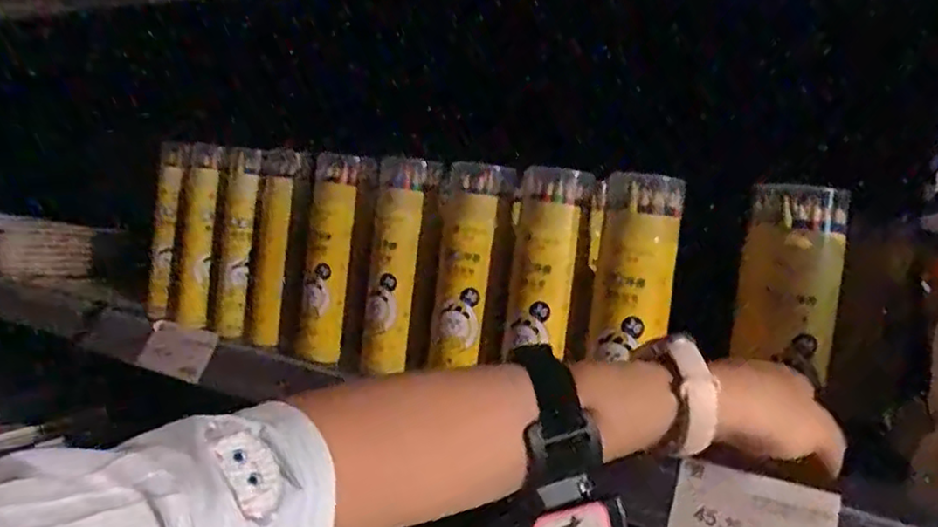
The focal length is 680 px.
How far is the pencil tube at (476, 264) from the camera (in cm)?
54.3
